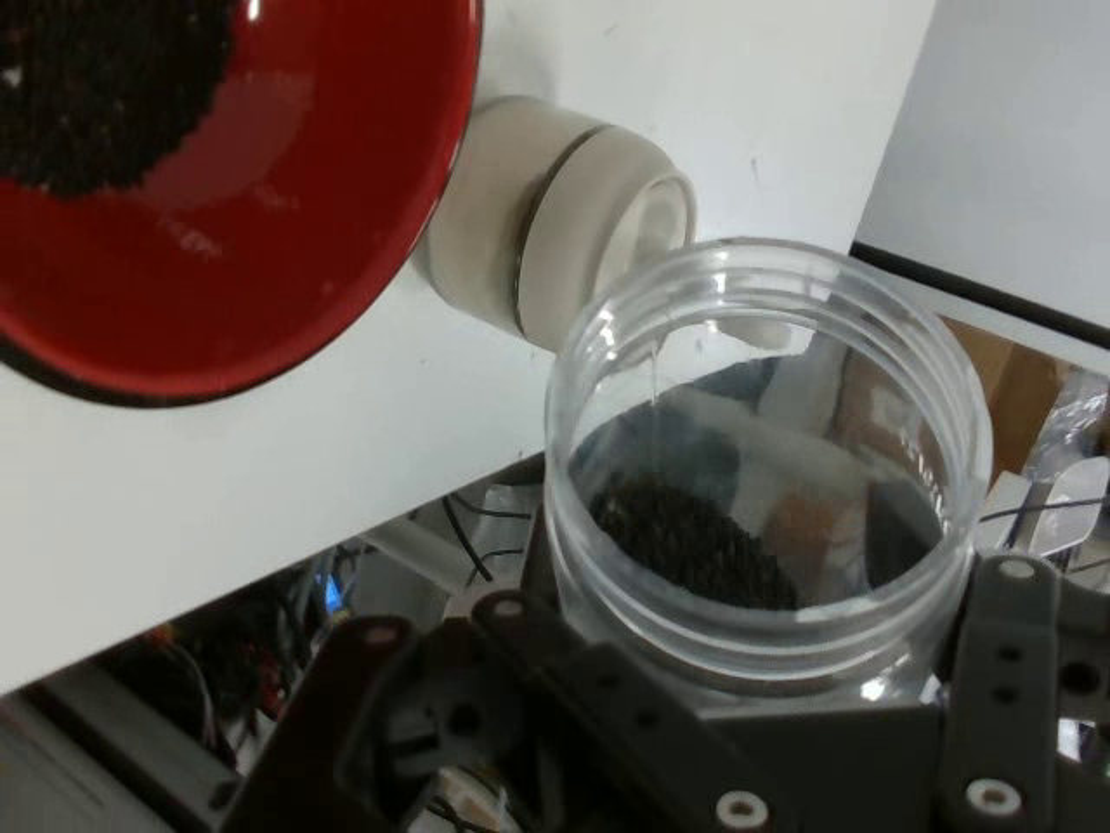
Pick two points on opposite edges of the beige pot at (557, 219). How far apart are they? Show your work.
Real size ~ 7.8 cm
Edge pixels: (515, 336), (604, 123)
Size in the image = sqrt((604 - 515)**2 + (336 - 123)**2) = 231 px
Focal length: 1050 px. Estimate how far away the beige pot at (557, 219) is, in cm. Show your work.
Distance from the camera = focal length * real size / size in the image = 1050 * 7.8 / 231 = 35.5 cm
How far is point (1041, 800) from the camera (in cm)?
9.3
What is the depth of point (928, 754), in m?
0.108
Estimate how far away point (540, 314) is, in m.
0.353
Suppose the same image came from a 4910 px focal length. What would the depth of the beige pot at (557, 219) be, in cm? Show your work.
Distance from the camera = focal length * real size / size in the image = 4910 * 7.8 / 231 = 165.8 cm
